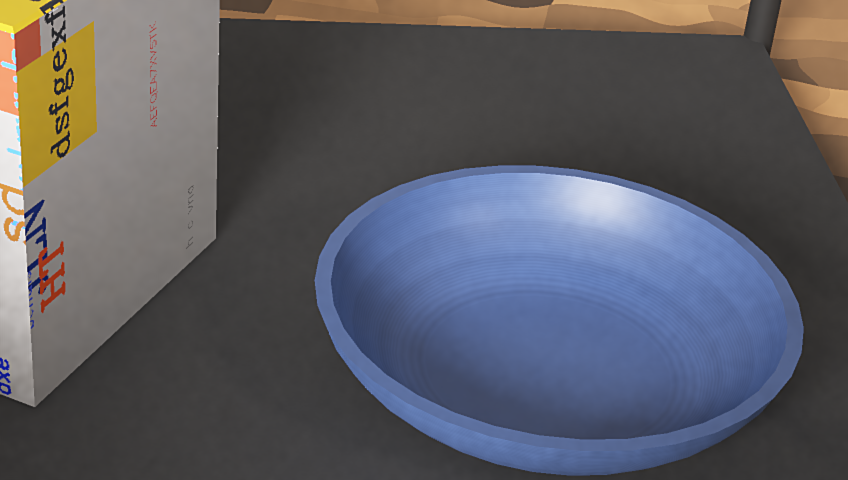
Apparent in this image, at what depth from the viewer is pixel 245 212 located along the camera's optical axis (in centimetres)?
38.3

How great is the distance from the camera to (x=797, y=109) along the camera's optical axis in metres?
0.444

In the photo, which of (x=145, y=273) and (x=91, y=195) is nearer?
(x=91, y=195)

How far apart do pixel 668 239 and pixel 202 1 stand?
0.349ft

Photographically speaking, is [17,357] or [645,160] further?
[645,160]

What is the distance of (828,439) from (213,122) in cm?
13.7

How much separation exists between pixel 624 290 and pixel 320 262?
0.067 metres

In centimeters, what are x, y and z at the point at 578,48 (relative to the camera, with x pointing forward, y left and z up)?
(46.3, -4.1, 5.1)

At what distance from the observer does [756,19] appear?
47.2 centimetres

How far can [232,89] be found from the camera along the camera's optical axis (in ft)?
1.408

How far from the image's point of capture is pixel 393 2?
49.7 cm

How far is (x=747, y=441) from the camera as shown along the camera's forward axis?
0.331m

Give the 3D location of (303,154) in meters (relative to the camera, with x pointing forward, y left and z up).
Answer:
(0.406, 0.028, 0.020)

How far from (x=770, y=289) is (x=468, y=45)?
0.483 feet

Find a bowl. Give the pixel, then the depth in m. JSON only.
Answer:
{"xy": [557, 317], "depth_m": 0.352}

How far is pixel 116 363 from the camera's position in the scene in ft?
1.100

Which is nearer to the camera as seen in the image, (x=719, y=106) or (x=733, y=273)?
(x=733, y=273)

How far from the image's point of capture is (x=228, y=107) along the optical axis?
0.422 meters
